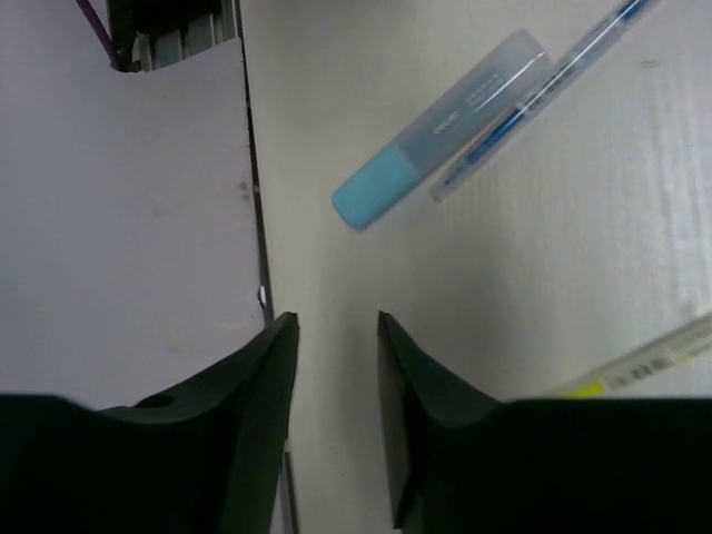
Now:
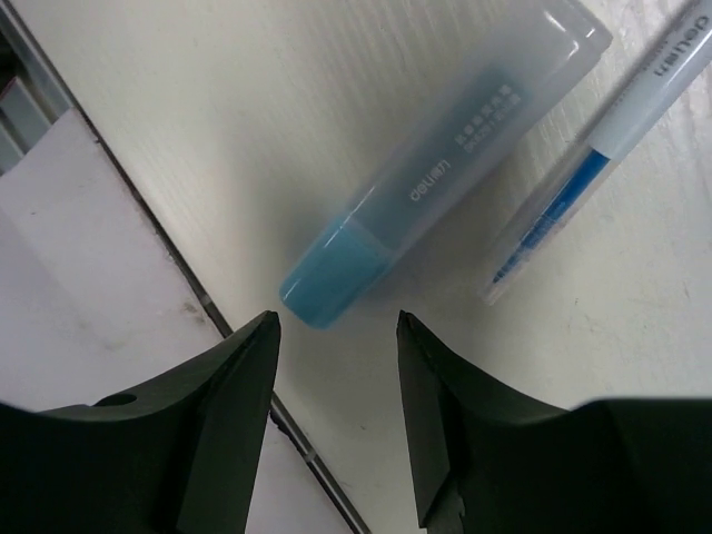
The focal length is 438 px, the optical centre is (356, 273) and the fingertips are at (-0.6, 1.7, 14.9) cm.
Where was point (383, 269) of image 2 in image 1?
[411, 185]
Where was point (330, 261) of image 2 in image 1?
[374, 176]
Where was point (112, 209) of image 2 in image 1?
[226, 106]
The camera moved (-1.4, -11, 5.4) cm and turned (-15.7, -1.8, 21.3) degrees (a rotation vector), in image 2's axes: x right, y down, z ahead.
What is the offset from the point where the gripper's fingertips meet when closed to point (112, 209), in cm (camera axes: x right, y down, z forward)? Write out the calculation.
Same point in image 1: (226, 106)
Lens distortion: small
Without the rotation = (226, 106) rotated by (15.7, 1.8, -21.3) degrees = (142, 23)
Disparity in y = 23 - 209 = -186 px
Pixels from centre = 23 - 273 = -250 px
Depth = (focal length × move down - pixels from centre × move ahead) / disparity = (438 × (-11) - (-250) × 5.4) / (-186) = (-4818 - (-1350)) / (-186) = -3468 / (-186) = 18.6 cm
Right of the camera = (x - centre x) × depth / focal length = (112 - 356) × 18.6 / 438 = -10.4 cm
Down from the camera = (y - centre y) × depth / focal length = (209 - 273) × 18.6 / 438 = -2.7 cm
Offset = (right, down, depth) - fingertips = (-10.4, -2.7, 18.6) - (-0.6, 1.7, 14.9) = (-9.8, -4.4, 3.7) cm
If I closed now, would that point be between the fingertips? no
